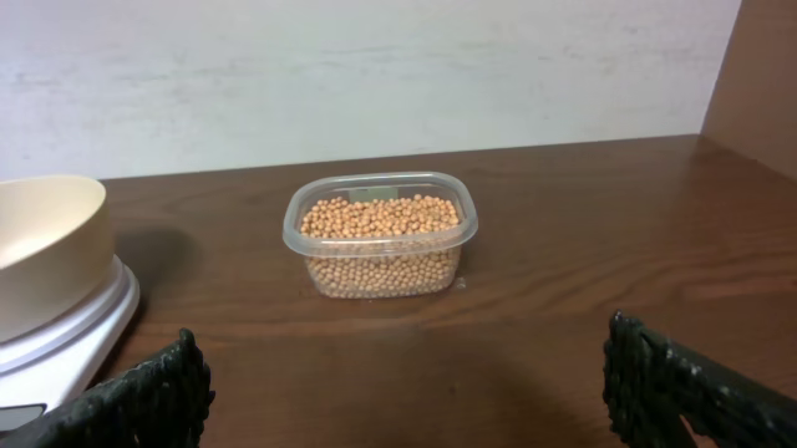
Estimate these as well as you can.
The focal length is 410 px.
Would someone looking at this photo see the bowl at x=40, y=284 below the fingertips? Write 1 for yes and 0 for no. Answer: 0
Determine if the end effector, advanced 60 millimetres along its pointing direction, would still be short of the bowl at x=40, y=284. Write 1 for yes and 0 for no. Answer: 1
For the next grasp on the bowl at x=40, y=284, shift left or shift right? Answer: left
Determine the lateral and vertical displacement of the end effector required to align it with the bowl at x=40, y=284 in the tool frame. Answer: left: 233 millimetres and down: 75 millimetres
